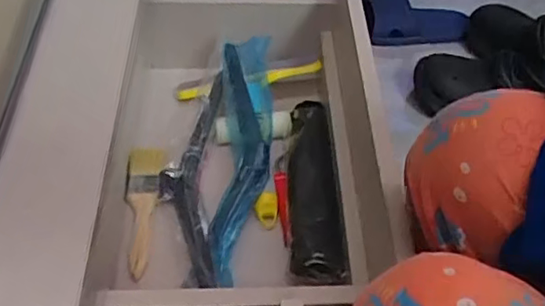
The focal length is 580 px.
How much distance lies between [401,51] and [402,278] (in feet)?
2.739

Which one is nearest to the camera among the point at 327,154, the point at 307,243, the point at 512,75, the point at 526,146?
the point at 526,146

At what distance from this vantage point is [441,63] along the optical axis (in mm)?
1018

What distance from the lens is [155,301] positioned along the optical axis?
0.528 m

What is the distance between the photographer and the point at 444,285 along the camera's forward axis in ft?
1.101

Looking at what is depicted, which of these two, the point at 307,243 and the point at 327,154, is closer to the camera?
the point at 307,243

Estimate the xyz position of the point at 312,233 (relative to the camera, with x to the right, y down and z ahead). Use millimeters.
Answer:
(46, 92, 659)

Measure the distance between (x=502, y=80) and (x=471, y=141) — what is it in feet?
2.321

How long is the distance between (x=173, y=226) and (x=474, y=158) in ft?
1.337

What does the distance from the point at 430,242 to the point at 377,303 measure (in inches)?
4.45

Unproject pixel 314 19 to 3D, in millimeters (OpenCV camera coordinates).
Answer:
(59, -187, 809)

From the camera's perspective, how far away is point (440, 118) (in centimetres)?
41.3

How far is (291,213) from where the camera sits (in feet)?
2.197

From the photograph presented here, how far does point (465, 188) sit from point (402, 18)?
79.8 centimetres

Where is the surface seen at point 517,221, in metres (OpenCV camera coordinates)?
(0.161, 0.045, 0.381)

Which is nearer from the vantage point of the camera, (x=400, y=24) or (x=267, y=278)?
(x=267, y=278)

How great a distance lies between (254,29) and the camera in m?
0.829

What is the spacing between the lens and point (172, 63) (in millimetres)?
876

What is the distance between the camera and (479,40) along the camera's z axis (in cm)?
105.2

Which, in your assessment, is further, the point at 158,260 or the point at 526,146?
the point at 158,260

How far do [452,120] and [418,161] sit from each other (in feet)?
0.129

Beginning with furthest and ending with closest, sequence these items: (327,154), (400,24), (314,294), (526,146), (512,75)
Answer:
1. (400,24)
2. (512,75)
3. (327,154)
4. (314,294)
5. (526,146)

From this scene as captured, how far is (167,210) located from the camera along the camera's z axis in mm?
707
